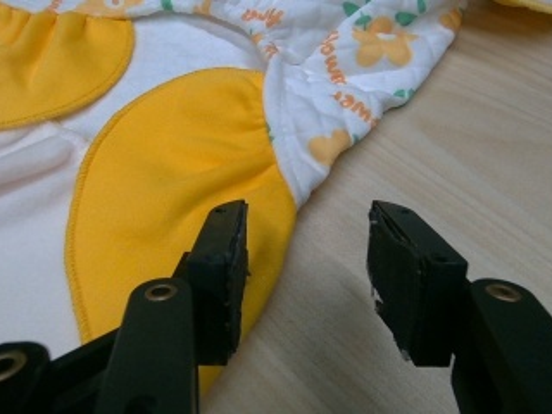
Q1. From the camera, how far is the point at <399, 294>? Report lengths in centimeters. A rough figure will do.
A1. 8

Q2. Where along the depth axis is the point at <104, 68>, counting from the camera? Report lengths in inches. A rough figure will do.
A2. 7

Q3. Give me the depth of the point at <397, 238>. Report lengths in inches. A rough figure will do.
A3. 3

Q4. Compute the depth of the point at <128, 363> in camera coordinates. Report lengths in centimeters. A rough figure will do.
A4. 5

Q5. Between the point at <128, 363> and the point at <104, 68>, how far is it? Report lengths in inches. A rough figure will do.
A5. 6

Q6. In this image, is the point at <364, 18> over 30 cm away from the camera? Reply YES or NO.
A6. NO

